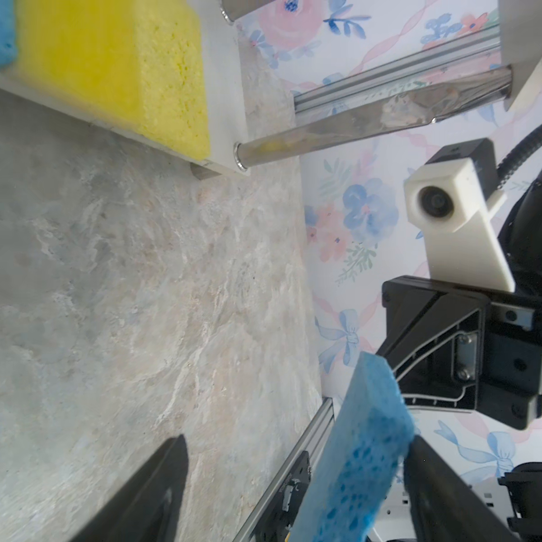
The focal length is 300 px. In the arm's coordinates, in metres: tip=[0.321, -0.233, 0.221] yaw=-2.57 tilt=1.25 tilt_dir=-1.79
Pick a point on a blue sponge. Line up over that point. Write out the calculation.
Blue sponge: pixel (372, 432)
Where the gripper would land: (292, 454)
Error right in the picture ≈ 0.001 m
Error up in the picture ≈ 0.008 m
Picture right, in the arm's axes = (cos(yaw), sin(yaw)) = (cos(-2.57), sin(-2.57)) = (-0.841, -0.541)
Picture up, in the arm's axes = (-sin(yaw), cos(yaw)) = (0.541, -0.841)
Move = error right · picture right + error up · picture up = 0.001 · (-0.841, -0.541) + 0.008 · (0.541, -0.841) = (0.003, -0.007) m
Target = tip + move = (0.321, -0.233) + (0.003, -0.007) = (0.324, -0.240) m
Distance to move = √(0.003² + (-0.007)²) = 0.008 m
Lined up before moving (within 0.02 m)? 0.008 < 0.02, so yes
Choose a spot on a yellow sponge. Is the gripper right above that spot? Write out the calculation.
Yellow sponge: pixel (114, 55)
Where the gripper would land: (292, 454)
Error right in the picture ≈ -0.003 m
Error up in the picture ≈ 0.203 m
Picture right, in the arm's axes = (cos(yaw), sin(yaw)) = (cos(-2.57), sin(-2.57)) = (-0.841, -0.541)
Picture up, in the arm's axes = (-sin(yaw), cos(yaw)) = (0.541, -0.841)
Move = error right · picture right + error up · picture up = -0.003 · (-0.841, -0.541) + 0.203 · (0.541, -0.841) = (0.112, -0.169) m
Target = tip + move = (0.321, -0.233) + (0.112, -0.169) = (0.433, -0.402) m
Distance to move = √(0.112² + (-0.169)²) = 0.203 m
Lined up (within 0.02 m)? 0.203 ≥ 0.02, so no
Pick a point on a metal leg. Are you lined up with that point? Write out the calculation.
Metal leg: pixel (424, 106)
Where the gripper would land: (292, 454)
Error right in the picture ≈ 0.164 m
Error up in the picture ≈ 0.239 m
Picture right, in the arm's axes = (cos(yaw), sin(yaw)) = (cos(-2.57), sin(-2.57)) = (-0.841, -0.541)
Picture up, in the arm's axes = (-sin(yaw), cos(yaw)) = (0.541, -0.841)
Move = error right · picture right + error up · picture up = 0.164 · (-0.841, -0.541) + 0.239 · (0.541, -0.841) = (-0.009, -0.290) m
Target = tip + move = (0.321, -0.233) + (-0.009, -0.290) = (0.312, -0.523) m
Distance to move = √((-0.009)² + (-0.290)²) = 0.290 m
Lined up (within 0.02 m)? 0.290 ≥ 0.02, so no
